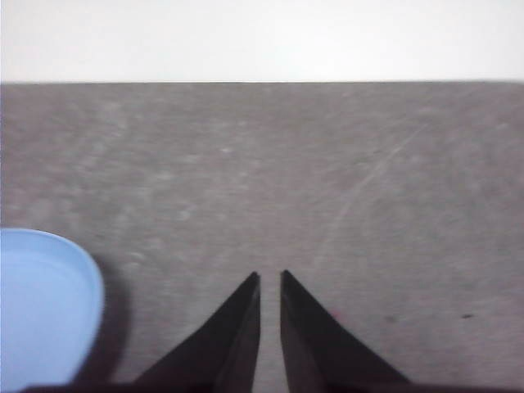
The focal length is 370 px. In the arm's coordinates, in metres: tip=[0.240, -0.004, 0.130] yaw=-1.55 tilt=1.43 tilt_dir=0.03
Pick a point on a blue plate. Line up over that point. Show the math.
Blue plate: at (41, 311)
Where the gripper would land: below the image
Offset right in the image ~ -0.161 m
Offset up in the image ~ 0.086 m
Image right, in the arm's axes = (cos(yaw), sin(yaw)) = (cos(-1.55), sin(-1.55)) = (0.021, -1.000)
Image up, in the arm's axes = (-sin(yaw), cos(yaw)) = (1.000, 0.021)
Move = offset right * image right + offset up * image up = -0.161 * (0.021, -1.000) + 0.086 * (1.000, 0.021) = (0.083, 0.163) m
Goal = tip + move = (0.240, -0.004) + (0.083, 0.163) = (0.323, 0.159) m
Length of the move = sqrt(0.083**2 + 0.163**2) = 0.183 m
Lined up to begin with (within 0.02 m)? 0.183 >= 0.02, so no
